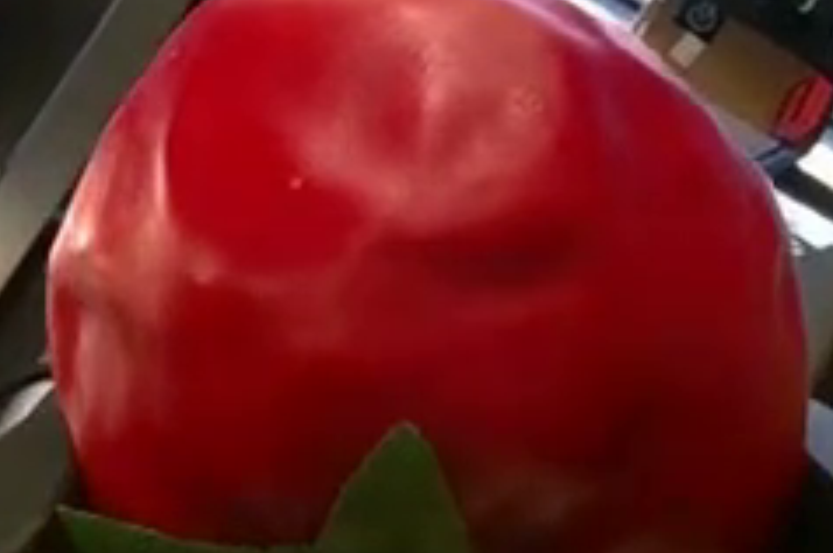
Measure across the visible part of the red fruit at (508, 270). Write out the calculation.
True span ≈ 5.4 cm
Edges: (66, 217), (796, 306)
Apparent span = sqrt((796 - 66)^2 + (306 - 217)^2) = 735 px
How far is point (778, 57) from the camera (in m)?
2.29
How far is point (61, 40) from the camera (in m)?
3.31
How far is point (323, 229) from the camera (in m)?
0.07
